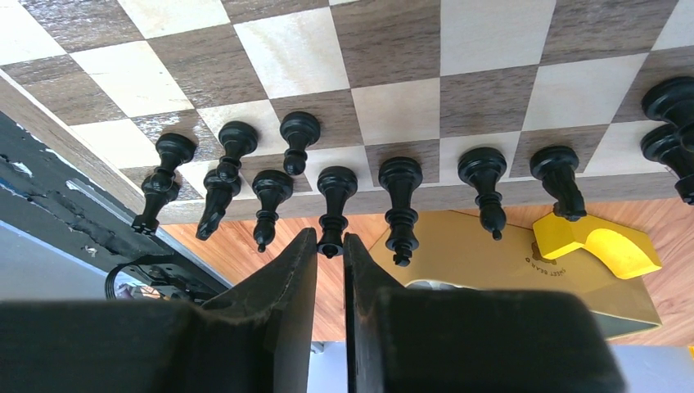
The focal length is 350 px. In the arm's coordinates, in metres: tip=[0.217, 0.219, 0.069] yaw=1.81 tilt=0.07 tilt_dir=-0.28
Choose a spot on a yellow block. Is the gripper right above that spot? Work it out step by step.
Yellow block: at (620, 245)
Going straight down, the gripper lands at: (331, 207)
Error right in the picture ≈ 0.184 m
Error up in the picture ≈ -0.075 m
Picture right, in the arm's axes = (cos(yaw), sin(yaw)) = (cos(1.81), sin(1.81)) = (-0.237, 0.972)
Picture up, in the arm's axes = (-sin(yaw), cos(yaw)) = (-0.972, -0.237)
Move = error right × picture right + error up × picture up = 0.184 × (-0.237, 0.972) + (-0.075) × (-0.972, -0.237) = (0.029, 0.197) m
Goal = tip + move = (0.217, 0.219) + (0.029, 0.197) = (0.246, 0.416) m
Length of the move = √(0.029² + 0.197²) = 0.199 m
Lined up (within 0.02 m)? 0.199 ≥ 0.02, so no
